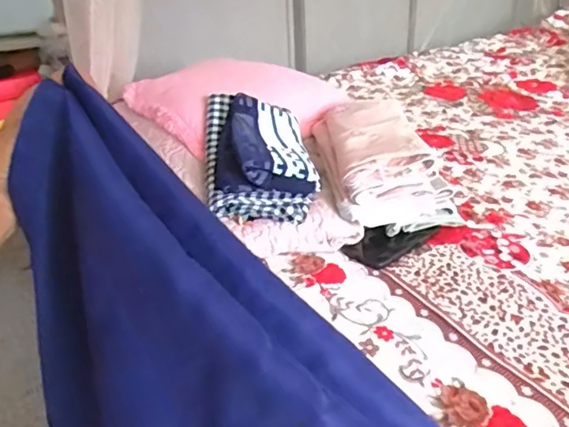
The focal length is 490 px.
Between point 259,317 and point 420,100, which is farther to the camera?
point 420,100

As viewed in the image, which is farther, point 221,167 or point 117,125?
point 221,167

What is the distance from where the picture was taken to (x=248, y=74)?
0.999m

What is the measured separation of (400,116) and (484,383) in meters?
0.478

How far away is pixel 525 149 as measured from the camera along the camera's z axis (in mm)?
1013

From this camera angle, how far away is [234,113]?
2.736ft

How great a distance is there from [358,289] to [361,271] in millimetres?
43

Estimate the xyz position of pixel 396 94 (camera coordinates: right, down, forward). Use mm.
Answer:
(305, -325, 1329)

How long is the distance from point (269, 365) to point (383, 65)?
4.462 feet

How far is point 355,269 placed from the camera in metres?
0.707

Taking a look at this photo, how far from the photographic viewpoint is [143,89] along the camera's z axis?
3.233ft

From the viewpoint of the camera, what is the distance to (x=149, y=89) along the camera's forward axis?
976 mm

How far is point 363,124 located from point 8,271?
1.197 m

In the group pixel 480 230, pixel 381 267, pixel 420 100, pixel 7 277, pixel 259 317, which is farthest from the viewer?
pixel 7 277

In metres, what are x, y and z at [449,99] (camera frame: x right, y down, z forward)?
(0.435, -0.302, 1.283)

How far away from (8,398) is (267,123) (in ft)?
2.949

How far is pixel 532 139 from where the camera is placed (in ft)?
3.460

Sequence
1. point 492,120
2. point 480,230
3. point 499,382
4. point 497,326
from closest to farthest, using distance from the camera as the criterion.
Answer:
point 499,382
point 497,326
point 480,230
point 492,120

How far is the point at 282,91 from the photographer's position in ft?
3.506

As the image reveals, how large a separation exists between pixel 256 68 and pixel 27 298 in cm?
96.0

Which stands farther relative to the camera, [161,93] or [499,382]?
[161,93]

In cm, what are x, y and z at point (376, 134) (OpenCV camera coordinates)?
(14.7, -12.6, 78.3)

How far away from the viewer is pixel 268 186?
0.709 meters
